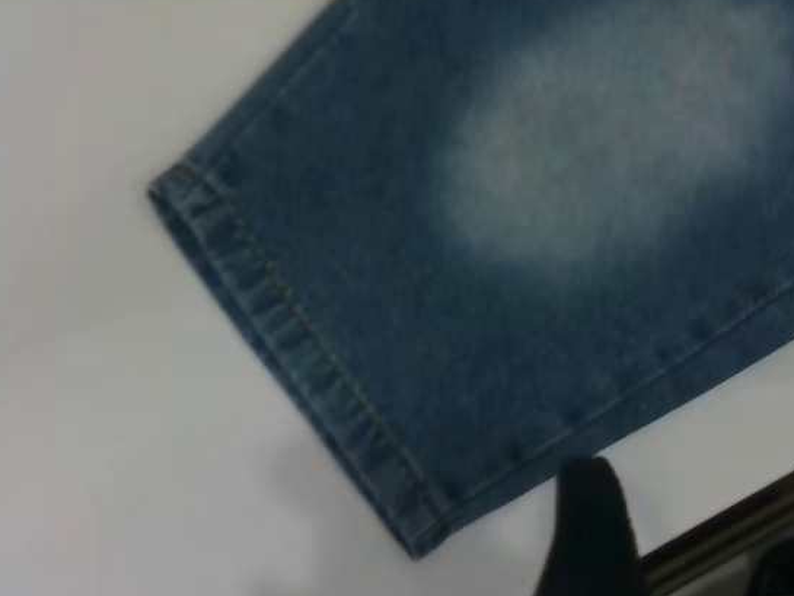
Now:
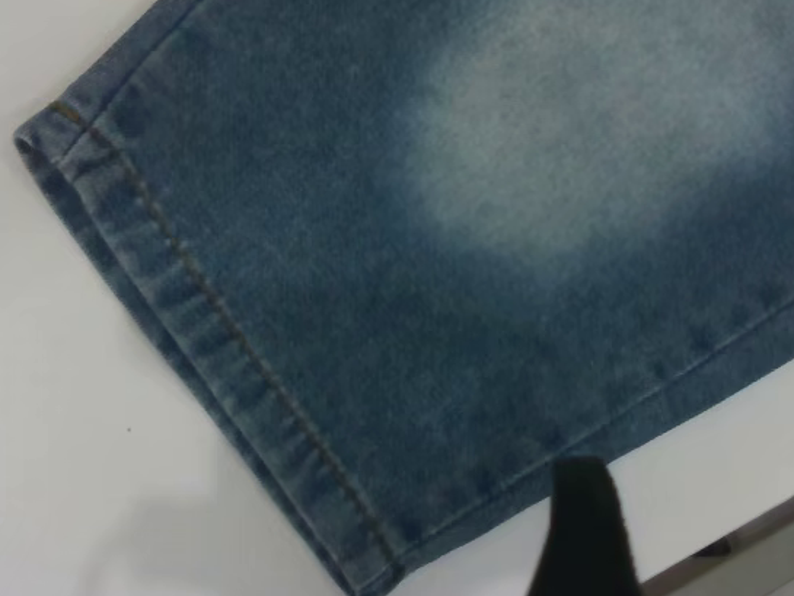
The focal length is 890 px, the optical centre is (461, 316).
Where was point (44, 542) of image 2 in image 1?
[164, 500]
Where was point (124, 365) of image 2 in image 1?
[226, 359]
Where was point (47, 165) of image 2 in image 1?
[171, 210]
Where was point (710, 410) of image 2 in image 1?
[711, 392]
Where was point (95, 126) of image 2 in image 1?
[206, 179]
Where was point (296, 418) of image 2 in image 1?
[358, 401]
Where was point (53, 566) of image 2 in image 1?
[171, 519]
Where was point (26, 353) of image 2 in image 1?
[154, 351]
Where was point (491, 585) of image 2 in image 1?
[526, 543]
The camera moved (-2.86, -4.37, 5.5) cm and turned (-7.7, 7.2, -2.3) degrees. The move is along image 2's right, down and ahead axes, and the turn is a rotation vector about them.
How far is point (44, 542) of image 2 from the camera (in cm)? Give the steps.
Same point in image 1: (164, 500)
Lens distortion: small
Corrected for the turn = (164, 500) rotated by (7.7, -7.2, 2.3) degrees = (35, 369)
Shift in y = 369 - 542 = -173 px
Pixels from centre = 369 - 316 = 53 px
Depth = (focal length * move down - pixels from centre * move ahead) / shift = (890 * (-4.37) - 53 * 5.5) / (-173) = (-3889.3 - 291.5) / (-173) = -4180.8 / (-173) = 24.2 cm
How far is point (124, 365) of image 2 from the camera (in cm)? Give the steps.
Same point in image 1: (226, 359)
Lens distortion: small
Corrected for the turn = (226, 359) rotated by (7.7, -7.2, 2.3) degrees = (101, 226)
Shift in y = 226 - 365 = -139 px
Pixels from centre = 226 - 316 = -90 px
Depth = (focal length * move down - pixels from centre * move ahead) / shift = (890 * (-4.37) - (-90) * 5.5) / (-139) = (-3889.3 - (-495)) / (-139) = -3394.3 / (-139) = 24.4 cm
